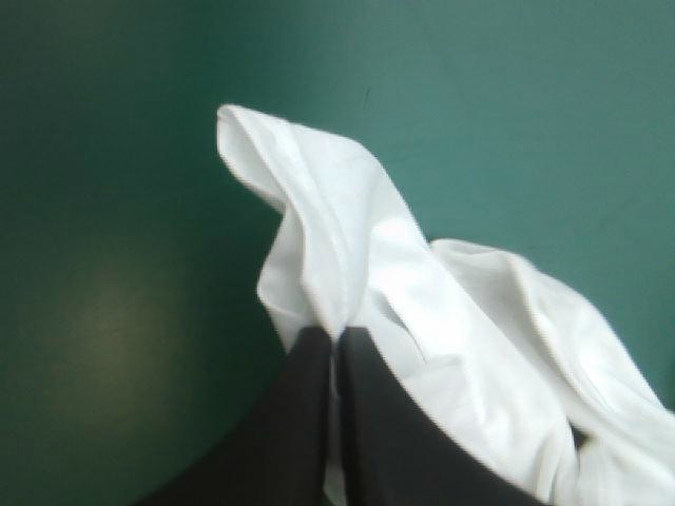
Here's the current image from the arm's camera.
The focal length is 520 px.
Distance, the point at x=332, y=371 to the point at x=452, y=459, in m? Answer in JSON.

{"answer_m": 0.042}

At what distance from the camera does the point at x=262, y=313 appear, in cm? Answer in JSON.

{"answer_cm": 23.9}

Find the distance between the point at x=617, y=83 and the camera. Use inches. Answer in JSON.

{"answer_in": 9.2}

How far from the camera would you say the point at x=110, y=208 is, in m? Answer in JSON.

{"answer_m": 0.234}

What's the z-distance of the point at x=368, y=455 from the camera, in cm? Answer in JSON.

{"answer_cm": 6.9}

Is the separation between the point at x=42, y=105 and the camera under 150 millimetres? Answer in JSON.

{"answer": false}

